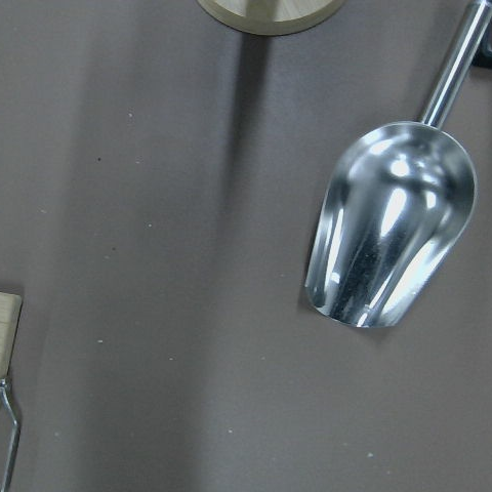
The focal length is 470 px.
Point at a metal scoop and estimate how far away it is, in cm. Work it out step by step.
Position in the image: (392, 224)
Edge pixels: (369, 132), (473, 205)
Span in pixels = sqrt((473 - 369)**2 + (205 - 132)**2) = 127 px
Actual span ~ 8.7 cm
Distance = focal length * actual span / span in pixels = 470 * 8.7 / 127 = 32.2 cm
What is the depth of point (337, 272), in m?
0.344
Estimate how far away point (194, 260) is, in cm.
36.7
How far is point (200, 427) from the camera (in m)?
0.353
